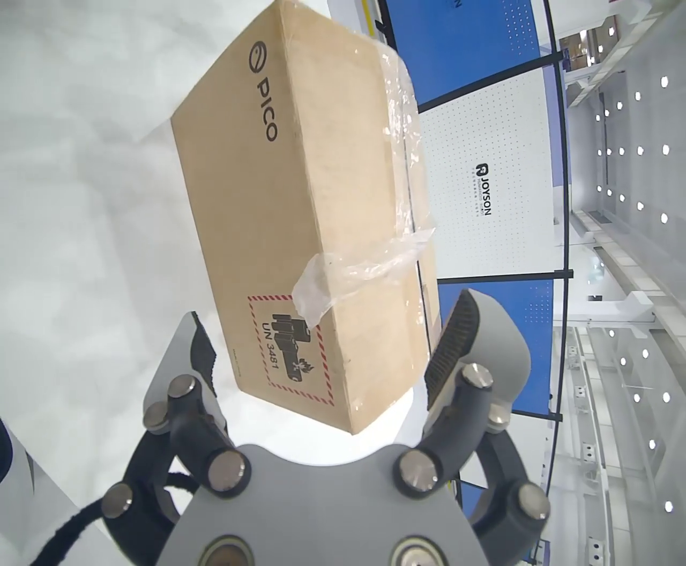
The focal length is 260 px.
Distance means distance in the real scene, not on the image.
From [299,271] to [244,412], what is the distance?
221 millimetres

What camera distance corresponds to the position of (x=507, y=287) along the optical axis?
223.4 cm

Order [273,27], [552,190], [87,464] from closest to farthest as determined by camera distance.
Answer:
[273,27], [87,464], [552,190]

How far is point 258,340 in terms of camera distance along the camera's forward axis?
25.1 centimetres

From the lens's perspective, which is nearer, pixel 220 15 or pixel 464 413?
pixel 464 413

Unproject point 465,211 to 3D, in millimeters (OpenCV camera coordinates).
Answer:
(1103, -616, 2203)

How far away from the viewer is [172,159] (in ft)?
0.829

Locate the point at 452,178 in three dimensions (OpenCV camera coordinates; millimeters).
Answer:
(973, -886, 2154)

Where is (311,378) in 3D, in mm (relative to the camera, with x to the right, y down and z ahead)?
(-23, 81, 217)

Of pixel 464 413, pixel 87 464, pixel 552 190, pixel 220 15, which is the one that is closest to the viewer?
pixel 464 413

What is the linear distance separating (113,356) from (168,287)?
0.241ft

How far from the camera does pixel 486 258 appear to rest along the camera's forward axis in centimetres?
225.1

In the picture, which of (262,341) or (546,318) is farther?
(546,318)

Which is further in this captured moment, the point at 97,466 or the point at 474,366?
the point at 97,466

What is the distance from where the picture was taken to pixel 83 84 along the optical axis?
19.3cm

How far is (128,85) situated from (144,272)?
0.584ft

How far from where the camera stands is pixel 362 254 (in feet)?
0.698

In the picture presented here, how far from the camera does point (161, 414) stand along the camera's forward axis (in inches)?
2.98

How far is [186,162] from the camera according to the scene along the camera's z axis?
25.2 cm

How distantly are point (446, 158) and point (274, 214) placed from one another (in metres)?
2.368

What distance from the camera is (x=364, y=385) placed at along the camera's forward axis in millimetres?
214

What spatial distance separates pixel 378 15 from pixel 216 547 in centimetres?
297.7

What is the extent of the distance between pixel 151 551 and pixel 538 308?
9.017ft
